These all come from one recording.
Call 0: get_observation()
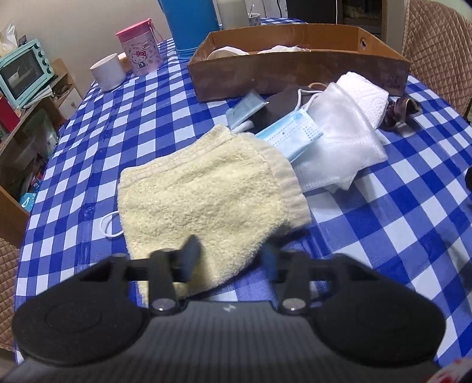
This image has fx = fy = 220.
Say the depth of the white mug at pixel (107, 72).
42.8 cm.

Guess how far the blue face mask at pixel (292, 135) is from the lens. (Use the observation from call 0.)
16.8 cm.

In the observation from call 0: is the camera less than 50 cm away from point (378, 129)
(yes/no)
Yes.

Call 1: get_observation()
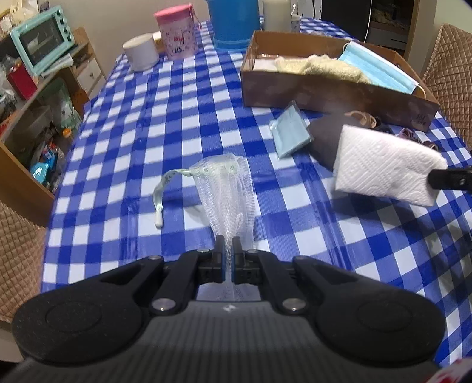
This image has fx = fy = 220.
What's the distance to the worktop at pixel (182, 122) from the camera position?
33.0 cm.

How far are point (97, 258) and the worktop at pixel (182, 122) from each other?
23.3 cm.

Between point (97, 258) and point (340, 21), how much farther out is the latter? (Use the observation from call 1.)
50.0 cm.

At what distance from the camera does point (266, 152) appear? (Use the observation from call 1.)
27.9 cm.

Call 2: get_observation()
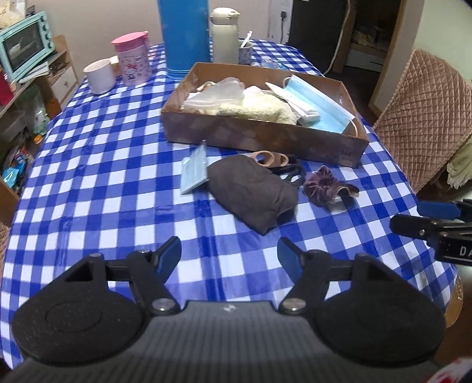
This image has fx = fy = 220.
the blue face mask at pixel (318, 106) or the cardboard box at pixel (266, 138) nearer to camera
The cardboard box.

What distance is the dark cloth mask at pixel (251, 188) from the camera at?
27.1 cm.

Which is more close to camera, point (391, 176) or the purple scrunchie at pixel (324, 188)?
The purple scrunchie at pixel (324, 188).

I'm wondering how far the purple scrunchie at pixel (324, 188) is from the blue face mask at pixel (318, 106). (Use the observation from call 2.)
20.2 cm.

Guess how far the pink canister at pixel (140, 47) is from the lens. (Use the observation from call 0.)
42.3 cm.

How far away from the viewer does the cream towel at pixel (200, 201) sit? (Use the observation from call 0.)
16.3 cm.

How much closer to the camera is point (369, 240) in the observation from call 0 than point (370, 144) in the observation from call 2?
23.7 cm.

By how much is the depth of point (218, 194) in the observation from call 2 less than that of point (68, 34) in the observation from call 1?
42.0 cm.

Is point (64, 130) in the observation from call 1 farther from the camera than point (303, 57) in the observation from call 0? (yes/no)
Yes.

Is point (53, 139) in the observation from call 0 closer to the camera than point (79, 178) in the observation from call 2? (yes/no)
No.

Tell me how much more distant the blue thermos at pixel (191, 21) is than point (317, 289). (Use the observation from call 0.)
26.1 cm.

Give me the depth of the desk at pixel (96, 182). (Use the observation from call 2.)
31.6 cm.

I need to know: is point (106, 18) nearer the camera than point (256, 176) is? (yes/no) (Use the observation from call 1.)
No.

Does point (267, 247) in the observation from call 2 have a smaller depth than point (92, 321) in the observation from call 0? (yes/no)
No.

